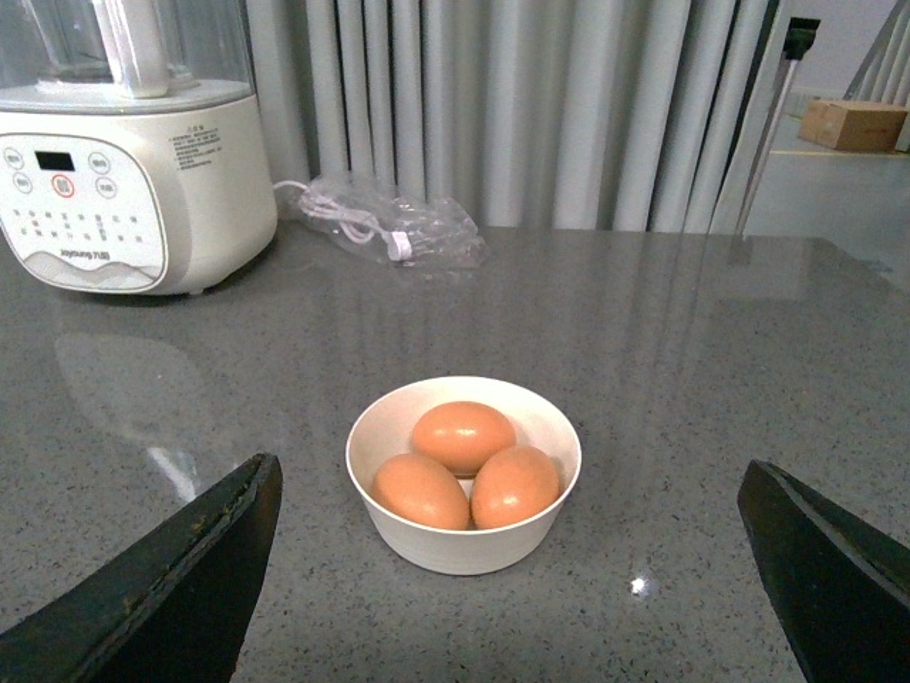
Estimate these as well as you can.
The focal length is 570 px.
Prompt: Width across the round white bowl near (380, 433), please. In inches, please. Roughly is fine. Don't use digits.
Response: Four inches

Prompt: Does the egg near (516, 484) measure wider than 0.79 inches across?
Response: Yes

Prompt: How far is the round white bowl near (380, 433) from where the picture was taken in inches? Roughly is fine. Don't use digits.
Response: Twelve inches

